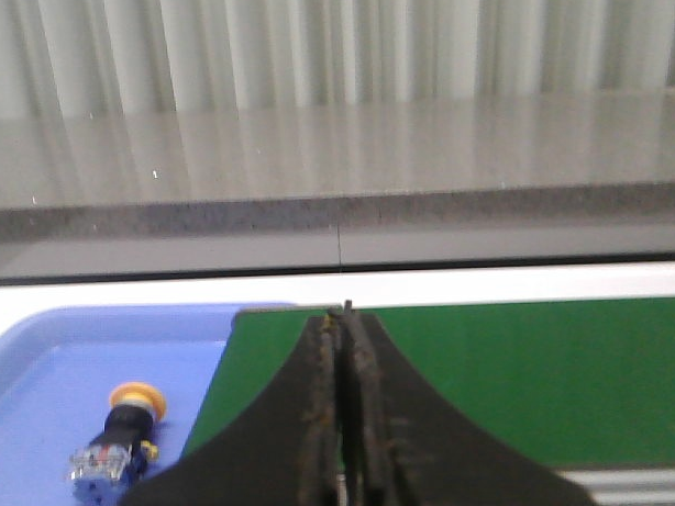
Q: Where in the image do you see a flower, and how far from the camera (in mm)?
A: There isn't a flower in this view.
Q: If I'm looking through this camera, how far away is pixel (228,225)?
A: 563 mm
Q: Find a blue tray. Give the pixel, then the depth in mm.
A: (53,361), 460 mm
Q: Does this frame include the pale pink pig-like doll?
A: no
